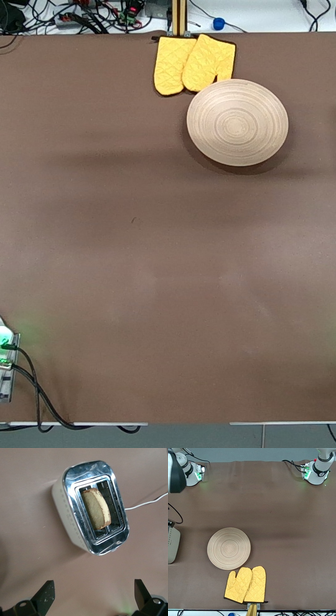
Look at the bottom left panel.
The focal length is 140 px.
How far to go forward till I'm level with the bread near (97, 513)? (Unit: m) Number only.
0.186

